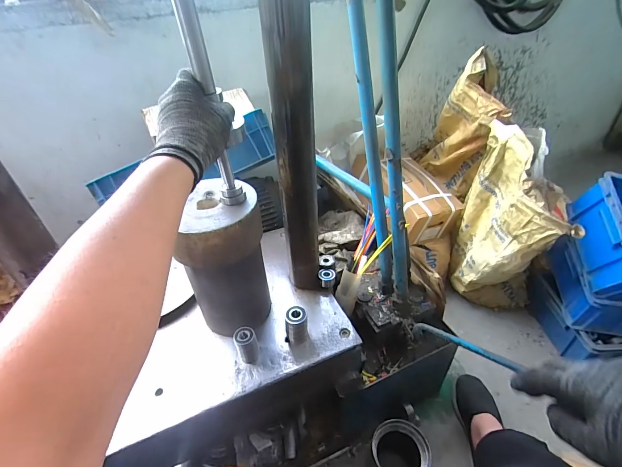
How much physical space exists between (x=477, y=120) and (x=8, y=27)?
1214 millimetres

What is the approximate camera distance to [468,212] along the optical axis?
109.4 centimetres

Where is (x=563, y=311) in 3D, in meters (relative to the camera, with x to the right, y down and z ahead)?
(0.762, 0.235, 1.000)

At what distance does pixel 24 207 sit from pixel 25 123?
0.65 metres

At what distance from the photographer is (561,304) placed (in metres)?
1.02

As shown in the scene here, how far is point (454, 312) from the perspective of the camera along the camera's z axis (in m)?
1.17

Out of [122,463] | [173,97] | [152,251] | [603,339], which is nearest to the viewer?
[152,251]

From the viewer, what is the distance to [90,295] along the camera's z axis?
0.21 meters

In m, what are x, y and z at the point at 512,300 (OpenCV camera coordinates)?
(0.719, 0.240, 1.182)

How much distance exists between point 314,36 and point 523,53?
1.01m

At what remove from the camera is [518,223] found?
0.83 meters

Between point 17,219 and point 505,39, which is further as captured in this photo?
point 505,39

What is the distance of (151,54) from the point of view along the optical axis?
89.1 centimetres

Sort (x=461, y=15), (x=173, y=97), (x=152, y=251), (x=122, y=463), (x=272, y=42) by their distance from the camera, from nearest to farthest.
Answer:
1. (x=152, y=251)
2. (x=173, y=97)
3. (x=272, y=42)
4. (x=122, y=463)
5. (x=461, y=15)

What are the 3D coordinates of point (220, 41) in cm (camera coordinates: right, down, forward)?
(-25.6, -54.4, 93.7)

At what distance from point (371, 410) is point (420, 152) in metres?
1.08

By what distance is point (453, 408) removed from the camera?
92.3 centimetres

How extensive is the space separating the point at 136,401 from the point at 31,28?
0.85m

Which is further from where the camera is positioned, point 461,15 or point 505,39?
point 505,39

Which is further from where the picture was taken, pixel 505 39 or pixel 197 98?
pixel 505 39

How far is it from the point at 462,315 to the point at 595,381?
36.93 inches

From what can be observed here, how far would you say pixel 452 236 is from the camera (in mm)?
1216

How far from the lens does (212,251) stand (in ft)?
1.54
